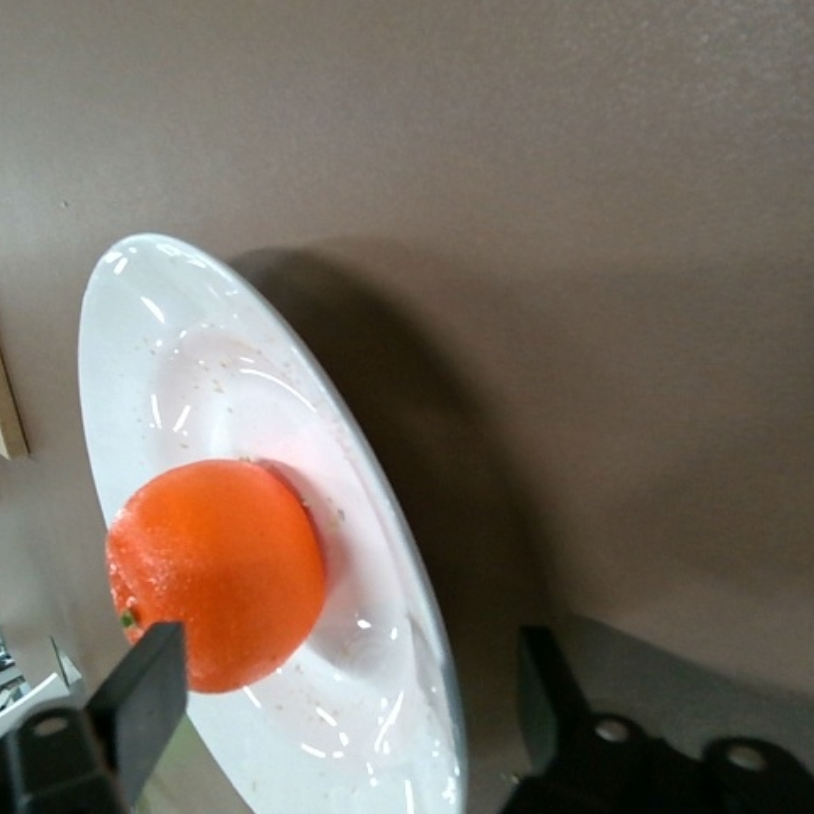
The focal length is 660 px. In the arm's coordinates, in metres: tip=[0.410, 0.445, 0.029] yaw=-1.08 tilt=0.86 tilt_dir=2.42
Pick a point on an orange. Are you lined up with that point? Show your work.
Orange: at (212, 550)
Going straight down, the gripper lands at: (451, 587)
Offset right in the picture ≈ -0.052 m
Offset up in the picture ≈ 0.009 m
Picture right, in the arm's axes = (cos(yaw), sin(yaw)) = (cos(-1.08), sin(-1.08)) = (0.471, -0.882)
Picture up, in the arm's axes = (-sin(yaw), cos(yaw)) = (0.882, 0.471)
Move = offset right × picture right + offset up × picture up = -0.052 × (0.471, -0.882) + 0.009 × (0.882, 0.471) = (-0.017, 0.050) m
Goal = tip + move = (0.410, 0.445) + (-0.017, 0.050) = (0.393, 0.495) m
Length of the move = √((-0.017)² + 0.050²) = 0.053 m
Lined up (within 0.02 m)? 0.053 ≥ 0.02, so no
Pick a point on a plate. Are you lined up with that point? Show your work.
Plate: at (194, 368)
Going straight down, the gripper lands at: (451, 587)
Offset right in the picture ≈ -0.105 m
Offset up in the picture ≈ 0.045 m
Picture right, in the arm's axes = (cos(yaw), sin(yaw)) = (cos(-1.08), sin(-1.08)) = (0.471, -0.882)
Picture up, in the arm's axes = (-sin(yaw), cos(yaw)) = (0.882, 0.471)
Move = offset right × picture right + offset up × picture up = -0.105 × (0.471, -0.882) + 0.045 × (0.882, 0.471) = (-0.010, 0.114) m
Goal = tip + move = (0.410, 0.445) + (-0.010, 0.114) = (0.400, 0.559) m
Length of the move = √((-0.010)² + 0.114²) = 0.114 m
Lined up (within 0.02 m)? 0.114 ≥ 0.02, so no
